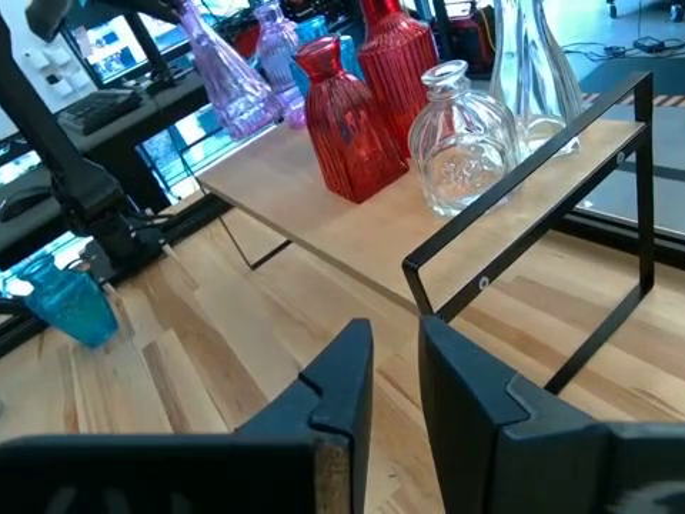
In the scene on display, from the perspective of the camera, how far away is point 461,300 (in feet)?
0.78

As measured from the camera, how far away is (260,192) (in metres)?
0.44

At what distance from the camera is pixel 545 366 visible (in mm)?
353

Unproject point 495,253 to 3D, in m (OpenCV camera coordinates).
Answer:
(0.083, -0.002, 0.248)

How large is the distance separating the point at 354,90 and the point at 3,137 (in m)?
3.22

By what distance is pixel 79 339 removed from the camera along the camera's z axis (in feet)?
1.98

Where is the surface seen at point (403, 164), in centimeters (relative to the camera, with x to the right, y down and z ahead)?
(4.7, -7.2, 35.9)

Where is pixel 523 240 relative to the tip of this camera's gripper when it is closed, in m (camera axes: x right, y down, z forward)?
(0.087, -0.028, 0.144)

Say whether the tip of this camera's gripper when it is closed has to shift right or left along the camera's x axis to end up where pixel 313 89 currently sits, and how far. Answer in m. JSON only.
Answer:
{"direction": "left", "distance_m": 0.033}

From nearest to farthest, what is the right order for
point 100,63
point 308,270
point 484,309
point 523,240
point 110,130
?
point 523,240 → point 484,309 → point 308,270 → point 110,130 → point 100,63

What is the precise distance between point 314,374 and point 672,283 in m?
0.40

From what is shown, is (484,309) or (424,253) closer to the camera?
(424,253)

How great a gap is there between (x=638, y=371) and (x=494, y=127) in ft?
0.68

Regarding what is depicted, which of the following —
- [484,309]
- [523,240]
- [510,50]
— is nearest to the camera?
[523,240]

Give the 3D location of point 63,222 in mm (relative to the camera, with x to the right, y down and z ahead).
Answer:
(-621, -78, 1031)

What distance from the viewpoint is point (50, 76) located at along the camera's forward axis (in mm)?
2732

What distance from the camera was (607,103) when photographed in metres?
0.26

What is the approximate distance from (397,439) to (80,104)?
51.66 inches

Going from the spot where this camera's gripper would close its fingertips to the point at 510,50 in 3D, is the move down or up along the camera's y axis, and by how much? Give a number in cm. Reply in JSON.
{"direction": "up", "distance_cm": 14.9}

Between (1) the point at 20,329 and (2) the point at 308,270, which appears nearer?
(2) the point at 308,270

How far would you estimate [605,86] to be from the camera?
8.042 ft

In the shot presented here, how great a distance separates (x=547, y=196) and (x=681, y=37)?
10.287 feet

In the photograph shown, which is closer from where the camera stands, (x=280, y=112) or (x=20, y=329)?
(x=280, y=112)

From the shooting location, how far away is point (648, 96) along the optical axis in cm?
28.4

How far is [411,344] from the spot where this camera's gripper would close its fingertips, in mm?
323

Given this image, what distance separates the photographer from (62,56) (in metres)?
2.71

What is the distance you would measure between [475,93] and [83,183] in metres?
0.60
